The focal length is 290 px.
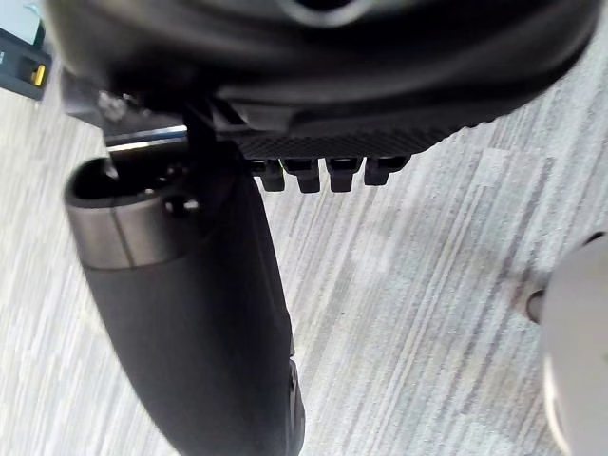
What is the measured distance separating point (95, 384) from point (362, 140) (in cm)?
143.8

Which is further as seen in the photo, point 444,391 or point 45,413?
point 45,413

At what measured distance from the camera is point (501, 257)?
51.2 cm

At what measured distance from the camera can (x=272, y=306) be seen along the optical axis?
0.062 metres

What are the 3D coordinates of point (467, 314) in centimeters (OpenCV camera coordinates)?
(28.9, 14.8, 52.4)

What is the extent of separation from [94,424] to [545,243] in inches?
58.90

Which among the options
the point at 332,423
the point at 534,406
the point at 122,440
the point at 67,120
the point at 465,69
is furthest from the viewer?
the point at 67,120

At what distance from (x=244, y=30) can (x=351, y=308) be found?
630 mm

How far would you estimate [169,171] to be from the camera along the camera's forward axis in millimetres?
48

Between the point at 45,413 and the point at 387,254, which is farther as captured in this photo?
the point at 45,413

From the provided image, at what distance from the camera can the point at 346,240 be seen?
657mm

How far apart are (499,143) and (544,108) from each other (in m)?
0.091

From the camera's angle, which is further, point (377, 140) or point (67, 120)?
point (67, 120)

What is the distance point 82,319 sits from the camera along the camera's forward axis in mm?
1194

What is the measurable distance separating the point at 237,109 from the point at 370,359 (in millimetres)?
633

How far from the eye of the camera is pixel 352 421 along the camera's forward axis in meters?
0.599

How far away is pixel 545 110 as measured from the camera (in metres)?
0.508

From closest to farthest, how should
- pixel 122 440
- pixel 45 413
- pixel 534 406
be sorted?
1. pixel 534 406
2. pixel 122 440
3. pixel 45 413

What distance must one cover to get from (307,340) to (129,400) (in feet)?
2.408

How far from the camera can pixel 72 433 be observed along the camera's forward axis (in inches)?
44.51

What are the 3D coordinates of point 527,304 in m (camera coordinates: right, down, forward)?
(0.368, 0.119, 0.483)

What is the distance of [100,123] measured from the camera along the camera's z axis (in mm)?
47

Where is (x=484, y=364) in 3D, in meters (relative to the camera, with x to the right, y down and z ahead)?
(0.306, 0.229, 0.503)
